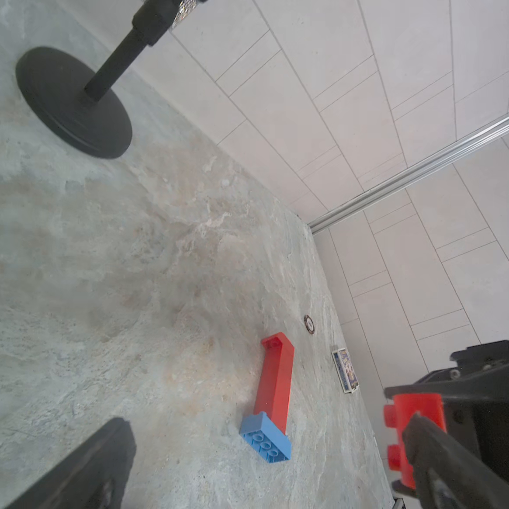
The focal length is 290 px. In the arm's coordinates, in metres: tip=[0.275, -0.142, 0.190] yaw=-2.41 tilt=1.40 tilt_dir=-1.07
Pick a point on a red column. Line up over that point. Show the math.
Red column: pixel (275, 380)
Where the gripper would land: (21, 496)
Error right in the picture: about 0.213 m
Error up in the picture: about 0.140 m
Picture right, in the arm's axes = (cos(yaw), sin(yaw)) = (cos(-2.41), sin(-2.41)) = (-0.744, -0.668)
Picture up, in the arm's axes = (-sin(yaw), cos(yaw)) = (0.668, -0.744)
Move = error right * picture right + error up * picture up = 0.213 * (-0.744, -0.668) + 0.140 * (0.668, -0.744) = (-0.065, -0.246) m
New position = tip + move = (0.275, -0.142) + (-0.065, -0.246) = (0.210, -0.388) m
Distance to move = sqrt((-0.065)^2 + (-0.246)^2) = 0.254 m
Lined up already (within 0.02 m)? 0.254 >= 0.02, so no
